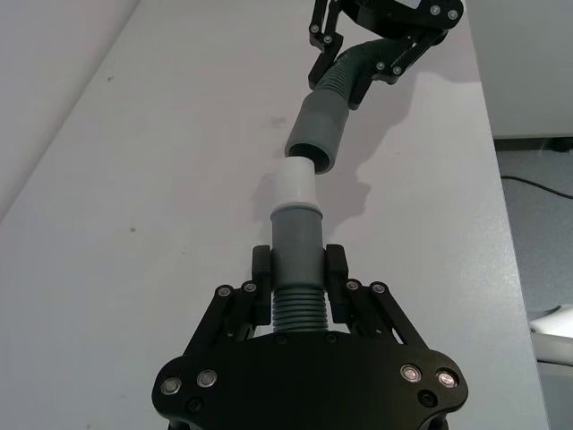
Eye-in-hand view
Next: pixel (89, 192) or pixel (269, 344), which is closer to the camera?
Pixel (269, 344).

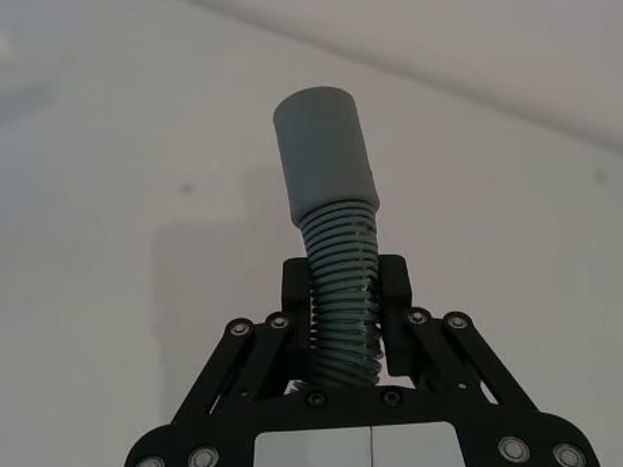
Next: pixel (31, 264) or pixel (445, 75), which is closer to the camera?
Pixel (31, 264).

